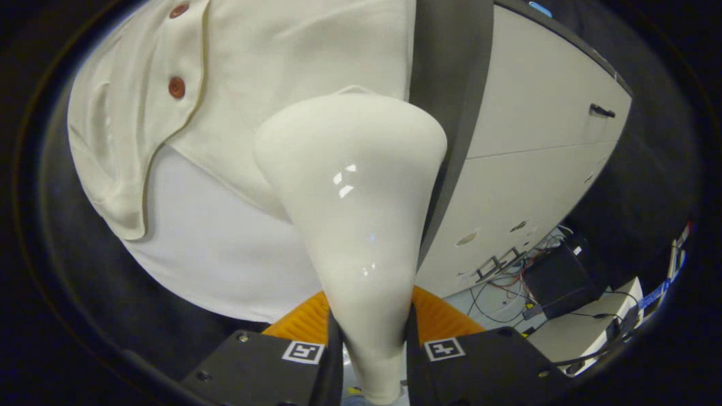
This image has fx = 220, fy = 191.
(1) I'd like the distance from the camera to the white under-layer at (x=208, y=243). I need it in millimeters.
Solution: 178 millimeters
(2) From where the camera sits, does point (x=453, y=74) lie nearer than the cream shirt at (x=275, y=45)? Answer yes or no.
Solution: no
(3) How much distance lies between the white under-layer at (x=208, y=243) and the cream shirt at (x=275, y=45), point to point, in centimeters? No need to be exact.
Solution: 20 centimeters
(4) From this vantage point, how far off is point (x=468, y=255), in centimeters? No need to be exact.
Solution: 39 centimeters
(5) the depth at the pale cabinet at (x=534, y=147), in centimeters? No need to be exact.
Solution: 18 centimeters
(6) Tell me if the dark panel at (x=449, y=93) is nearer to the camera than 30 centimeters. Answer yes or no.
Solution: yes
